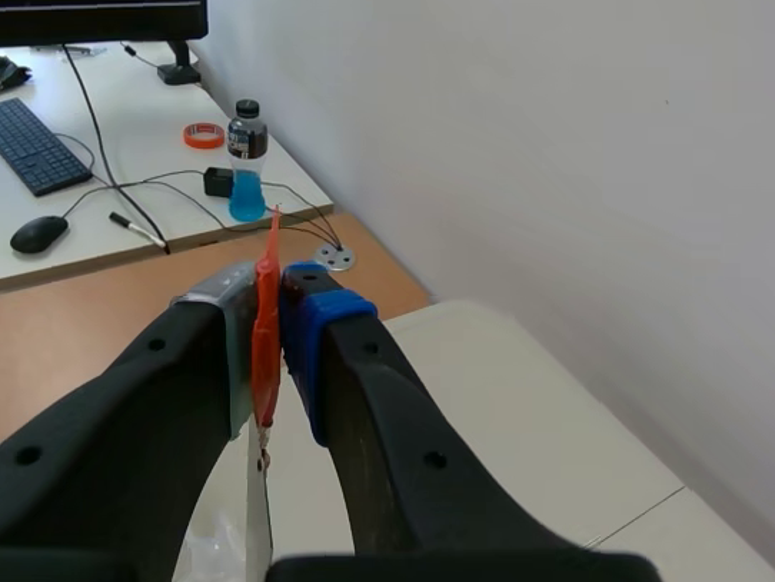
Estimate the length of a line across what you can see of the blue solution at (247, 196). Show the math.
True span ≈ 9.8 cm
Edge pixels: (247, 170), (247, 222)
Apparent span = 222 − 170 = 52 px
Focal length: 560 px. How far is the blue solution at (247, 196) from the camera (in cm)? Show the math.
Depth = focal length × true span / apparent span = 560 × 9.8 / 52 = 105.5 cm
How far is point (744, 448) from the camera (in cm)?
55.3
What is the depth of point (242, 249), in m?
1.010
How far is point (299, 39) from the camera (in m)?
1.126
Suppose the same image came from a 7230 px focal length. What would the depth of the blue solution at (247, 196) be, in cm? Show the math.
Depth = focal length × true span / apparent span = 7230 × 9.8 / 52 = 1362.6 cm
